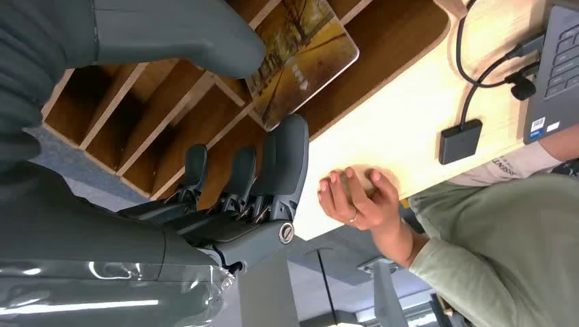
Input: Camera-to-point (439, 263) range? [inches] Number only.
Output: 20.6
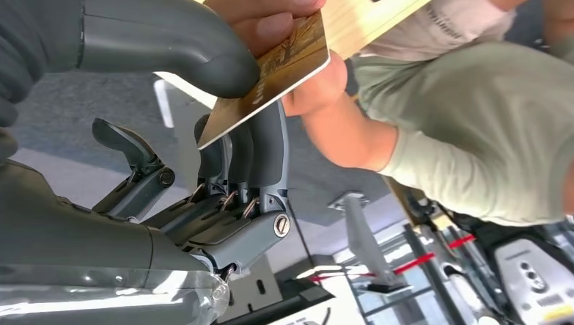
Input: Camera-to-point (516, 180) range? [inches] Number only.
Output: 21.3
